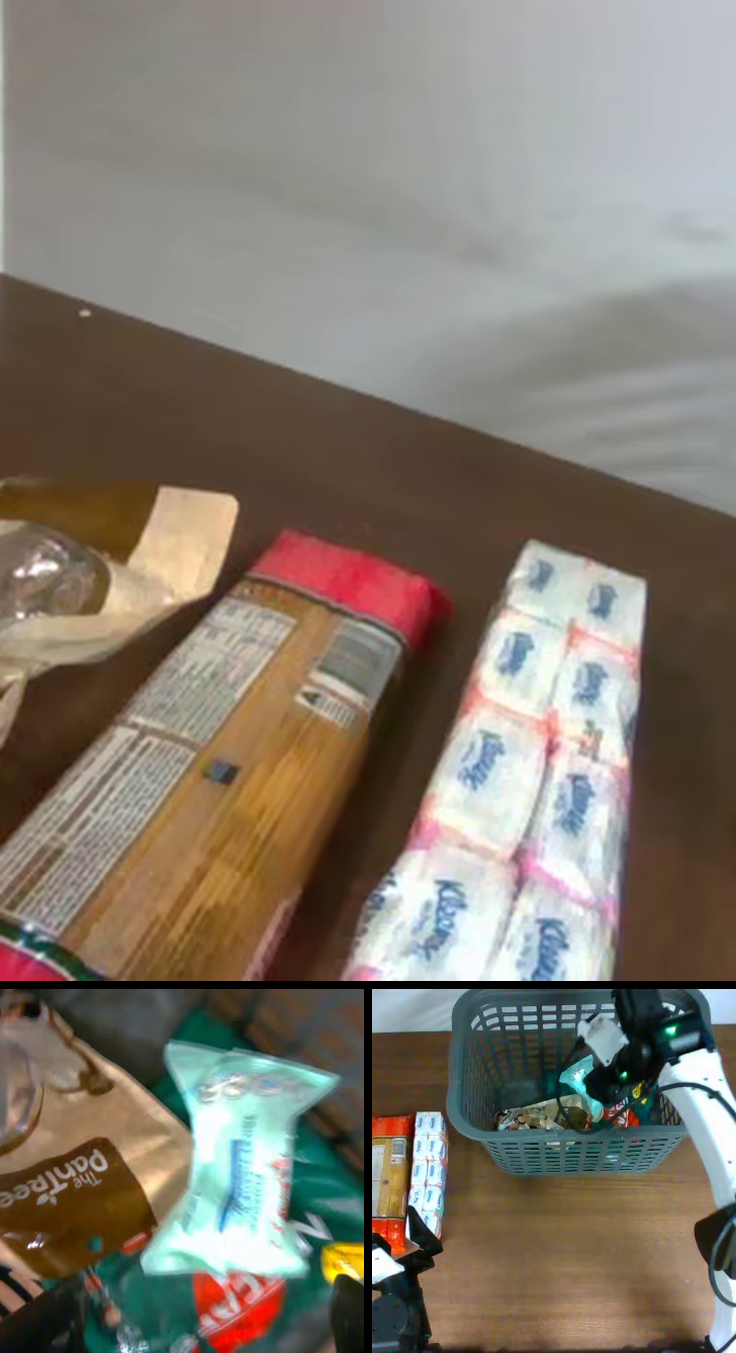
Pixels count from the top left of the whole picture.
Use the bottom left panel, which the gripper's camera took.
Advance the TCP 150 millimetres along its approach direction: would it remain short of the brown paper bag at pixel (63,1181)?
nope
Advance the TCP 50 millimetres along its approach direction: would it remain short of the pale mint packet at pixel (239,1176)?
yep
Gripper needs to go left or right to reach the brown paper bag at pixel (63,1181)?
Looks like left.
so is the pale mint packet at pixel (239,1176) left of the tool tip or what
nope
